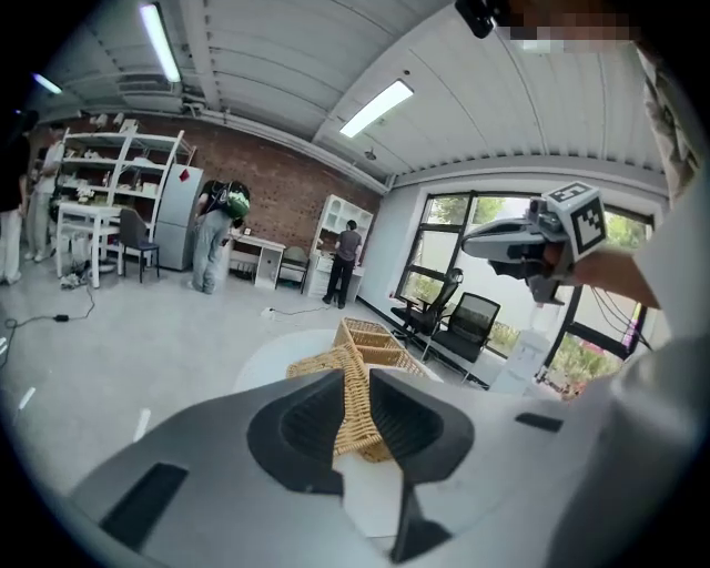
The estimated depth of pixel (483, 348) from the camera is 138 centimetres.
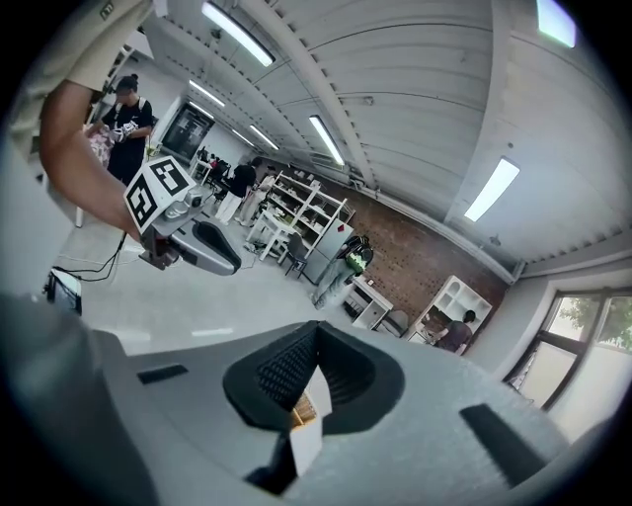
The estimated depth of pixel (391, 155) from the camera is 215 centimetres.
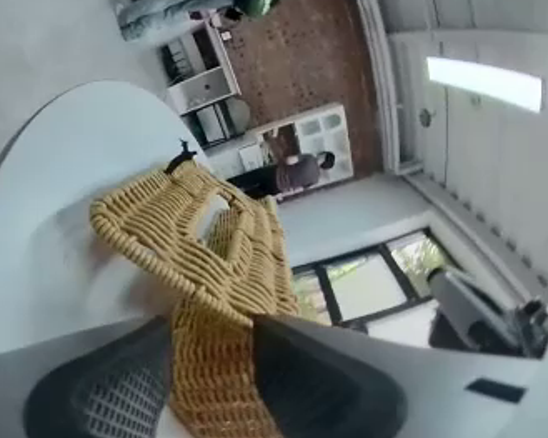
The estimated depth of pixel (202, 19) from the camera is 197 centimetres.
